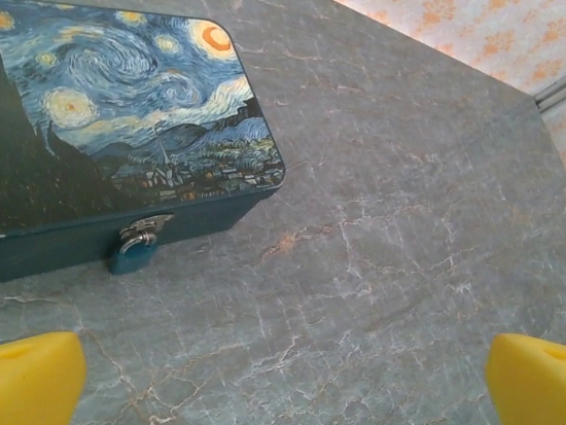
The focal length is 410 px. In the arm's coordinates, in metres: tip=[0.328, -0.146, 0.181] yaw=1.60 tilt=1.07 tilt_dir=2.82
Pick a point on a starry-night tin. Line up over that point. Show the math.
Starry-night tin: at (113, 137)
Going straight down, the gripper lands at: (124, 398)
Error right in the image: about -0.041 m
Error up in the image: about 0.112 m
Image right, in the arm's axes = (cos(yaw), sin(yaw)) = (cos(1.60), sin(1.60)) = (-0.029, 1.000)
Image up, in the arm's axes = (-sin(yaw), cos(yaw)) = (-1.000, -0.029)
Move = error right * image right + error up * image up = -0.041 * (-0.029, 1.000) + 0.112 * (-1.000, -0.029) = (-0.111, -0.044) m
Goal = tip + move = (0.328, -0.146) + (-0.111, -0.044) = (0.217, -0.190) m
Distance to move = sqrt((-0.111)^2 + (-0.044)^2) = 0.119 m
Already lined up (within 0.02 m)? 0.119 >= 0.02, so no
